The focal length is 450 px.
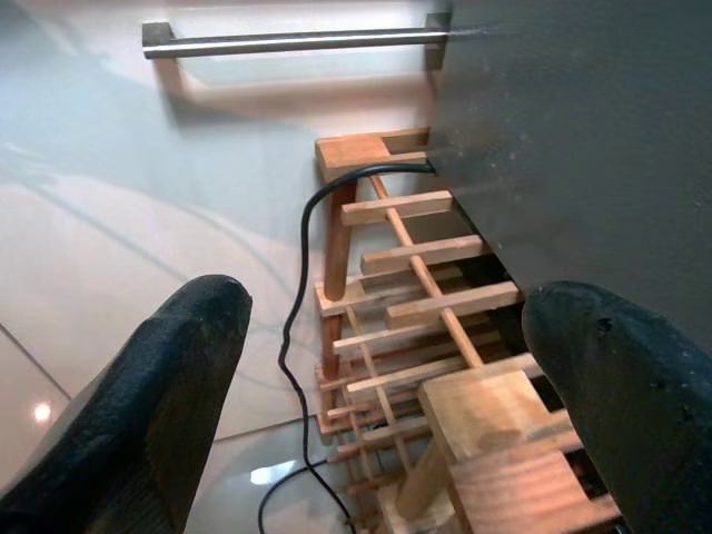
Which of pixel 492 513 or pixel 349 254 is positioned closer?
pixel 492 513

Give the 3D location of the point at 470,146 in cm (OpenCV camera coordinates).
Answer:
(7.0, -6.9, 26.1)

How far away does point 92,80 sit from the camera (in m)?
0.270

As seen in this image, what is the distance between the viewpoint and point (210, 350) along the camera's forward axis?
0.253 feet

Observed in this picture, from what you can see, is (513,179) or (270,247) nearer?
(513,179)

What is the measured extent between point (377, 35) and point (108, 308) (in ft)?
1.110

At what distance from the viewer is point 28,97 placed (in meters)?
0.267

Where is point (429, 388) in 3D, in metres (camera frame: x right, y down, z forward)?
(0.036, 0.057, 0.202)

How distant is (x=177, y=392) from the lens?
6.4 centimetres

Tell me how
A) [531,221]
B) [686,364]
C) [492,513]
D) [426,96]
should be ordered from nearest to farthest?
1. [686,364]
2. [492,513]
3. [531,221]
4. [426,96]

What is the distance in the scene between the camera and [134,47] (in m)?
0.261

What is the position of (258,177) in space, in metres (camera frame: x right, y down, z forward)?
(-0.074, -0.069, 0.355)

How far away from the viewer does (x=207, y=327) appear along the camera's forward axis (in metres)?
0.076

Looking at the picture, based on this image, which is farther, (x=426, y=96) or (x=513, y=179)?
(x=426, y=96)

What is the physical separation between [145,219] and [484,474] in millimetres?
307

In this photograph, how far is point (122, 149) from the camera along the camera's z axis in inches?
12.11

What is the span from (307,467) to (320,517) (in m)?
0.077

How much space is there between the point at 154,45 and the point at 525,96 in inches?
7.85

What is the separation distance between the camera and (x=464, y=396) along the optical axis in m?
0.198

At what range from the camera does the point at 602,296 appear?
0.081m

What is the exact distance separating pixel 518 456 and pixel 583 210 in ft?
0.347

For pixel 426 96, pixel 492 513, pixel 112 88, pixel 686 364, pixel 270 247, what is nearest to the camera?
pixel 686 364

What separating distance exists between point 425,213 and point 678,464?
0.859 feet
